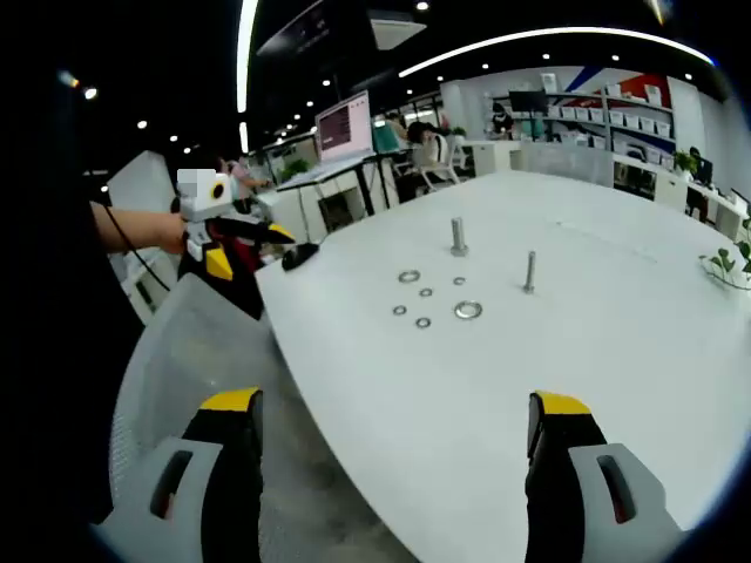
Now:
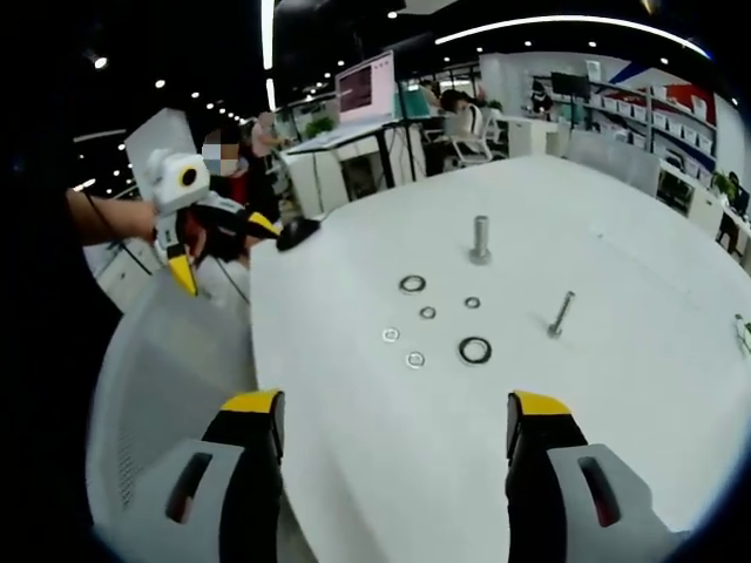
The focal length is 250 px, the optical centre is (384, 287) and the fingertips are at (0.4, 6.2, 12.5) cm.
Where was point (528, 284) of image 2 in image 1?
[503, 262]
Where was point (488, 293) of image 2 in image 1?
[471, 274]
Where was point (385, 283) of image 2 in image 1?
[385, 280]
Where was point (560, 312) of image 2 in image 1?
[528, 270]
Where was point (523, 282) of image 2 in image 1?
[499, 262]
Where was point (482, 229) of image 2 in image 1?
[458, 227]
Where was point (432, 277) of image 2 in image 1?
[424, 269]
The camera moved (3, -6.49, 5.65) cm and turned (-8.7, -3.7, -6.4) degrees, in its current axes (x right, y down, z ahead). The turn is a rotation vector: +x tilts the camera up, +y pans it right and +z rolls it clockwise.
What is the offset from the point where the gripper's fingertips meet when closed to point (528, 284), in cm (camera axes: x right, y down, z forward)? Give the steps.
Match in image 1: (503, 262)
Lens distortion: large, but it has little effect on this depth
Corrected for the turn = (503, 262) rotated by (8.7, 3.7, 6.4) degrees = (531, 237)
Disparity in y = 237 - 284 = -47 px
Pixels from centre = 237 - 287 = -50 px
Depth = (focal length * move down - pixels from centre * move ahead) / disparity = (250 * (-6.49) - (-50) * 5.65) / (-47) = (-1622.5 - (-282.5)) / (-47) = -1340 / (-47) = 28.5 cm
Right of the camera: about 18.7 cm
Down from the camera: about -0.4 cm
From the fingertips = (right, down, depth) - fingertips = (18.7, -0.4, 28.5) - (0.4, 6.2, 12.5) = (18.3, -6.6, 16.0) cm
Would the fingertips close on that exact spot? no
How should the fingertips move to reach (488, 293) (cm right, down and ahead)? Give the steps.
Match in image 1: (471, 274)
Lens distortion: small
Corrected for the turn = (471, 274) rotated by (8.7, 3.7, 6.4) degrees = (494, 246)
Disparity in y = 246 - 293 = -47 px
Pixels from centre = 246 - 287 = -41 px
Depth = (focal length * move down - pixels from centre * move ahead) / disparity = (250 * (-6.49) - (-41) * 5.65) / (-47) = (-1622.5 - (-231.65)) / (-47) = -1390.85 / (-47) = 29.6 cm
Right of the camera: about 13.2 cm
Down from the camera: about 0.8 cm
From the fingertips = (right, down, depth) - fingertips = (13.2, 0.8, 29.6) - (0.4, 6.2, 12.5) = (12.8, -5.4, 17.1) cm
Would the fingertips close on that exact spot? no
